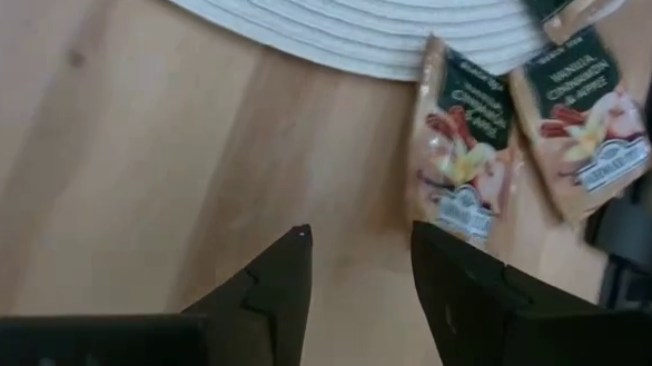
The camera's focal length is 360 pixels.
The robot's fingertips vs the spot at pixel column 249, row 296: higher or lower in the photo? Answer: In the photo, the robot's fingertips appear higher than the spot at pixel column 249, row 296.
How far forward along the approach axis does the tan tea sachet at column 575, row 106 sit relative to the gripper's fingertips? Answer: Roughly 5.2 centimeters ahead of the tips.
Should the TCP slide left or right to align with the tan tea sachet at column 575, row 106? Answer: Pretty sure it's right.
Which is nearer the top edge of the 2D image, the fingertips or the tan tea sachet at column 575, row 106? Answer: The tan tea sachet at column 575, row 106 is nearer the top of the 2D image than the fingertips.
